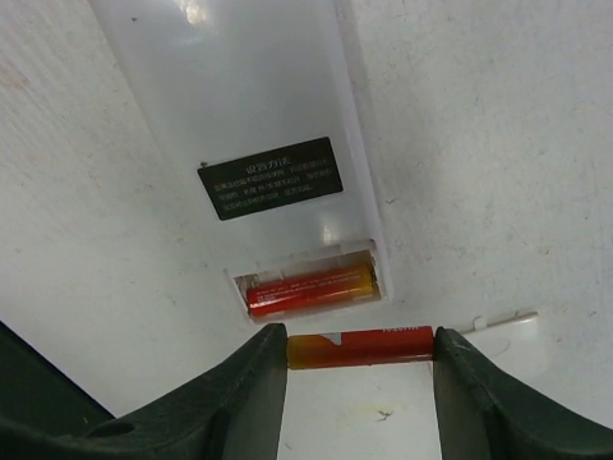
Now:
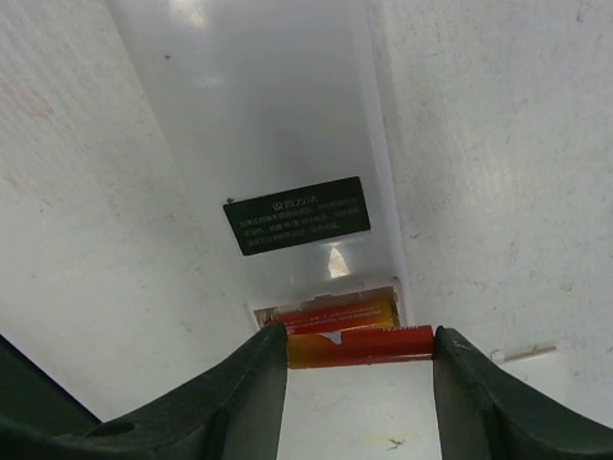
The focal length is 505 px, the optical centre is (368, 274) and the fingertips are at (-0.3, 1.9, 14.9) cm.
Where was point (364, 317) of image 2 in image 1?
[343, 282]
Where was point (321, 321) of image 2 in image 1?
[301, 287]
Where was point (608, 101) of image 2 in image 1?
[573, 59]
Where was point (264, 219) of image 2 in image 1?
[239, 182]
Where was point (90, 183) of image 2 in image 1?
[68, 154]
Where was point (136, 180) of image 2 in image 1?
[113, 150]
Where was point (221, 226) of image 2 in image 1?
[197, 192]
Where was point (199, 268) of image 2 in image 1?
[181, 239]
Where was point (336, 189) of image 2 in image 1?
[307, 150]
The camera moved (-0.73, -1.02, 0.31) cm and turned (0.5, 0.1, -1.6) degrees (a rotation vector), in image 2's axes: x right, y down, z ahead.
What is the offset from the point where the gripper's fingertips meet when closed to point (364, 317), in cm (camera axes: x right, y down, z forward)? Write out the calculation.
In image 1: (343, 282)
Lens distortion: small
Without the rotation = (343, 282) rotated by (-0.5, -0.1, 1.6) degrees = (342, 286)
Shift in y = 286 − 317 = -31 px
Pixels from centre = 286 − 274 = 12 px
Depth = (focal length × move down − pixels from centre × move ahead) ÷ shift = (505 × (-1.02) − 12 × 0.31) ÷ (-31) = (-515.1 − 3.72) ÷ (-31) = -518.82 ÷ (-31) = 16.7 cm
Right of the camera = (x − centre x) × depth ÷ focal length = (364 − 368) × 16.7 ÷ 505 = -0.1 cm
Down from the camera = (y − centre y) × depth ÷ focal length = (317 − 274) × 16.7 ÷ 505 = 1.4 cm
From the fingertips = (right, down, depth) − fingertips = (-0.1, 1.4, 16.7) − (-0.3, 1.9, 14.9) = (0.2, -0.5, 1.8) cm
Is that point where the fingertips would close? maybe
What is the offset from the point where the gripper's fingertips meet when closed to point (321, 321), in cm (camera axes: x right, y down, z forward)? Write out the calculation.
In image 1: (301, 287)
Lens distortion: small
Without the rotation = (301, 287) rotated by (-0.5, -0.1, 1.6) degrees = (300, 290)
Shift in y = 290 − 321 = -31 px
Pixels from centre = 290 − 274 = 16 px
Depth = (focal length × move down − pixels from centre × move ahead) ÷ shift = (505 × (-1.02) − 16 × 0.31) ÷ (-31) = (-515.1 − 4.96) ÷ (-31) = -520.06 ÷ (-31) = 16.8 cm
Right of the camera = (x − centre x) × depth ÷ focal length = (321 − 368) × 16.8 ÷ 505 = -1.6 cm
Down from the camera = (y − centre y) × depth ÷ focal length = (321 − 274) × 16.8 ÷ 505 = 1.6 cm
From the fingertips = (right, down, depth) − fingertips = (-1.6, 1.6, 16.8) − (-0.3, 1.9, 14.9) = (-1.3, -0.3, 1.9) cm
Is that point where the fingertips would close? maybe
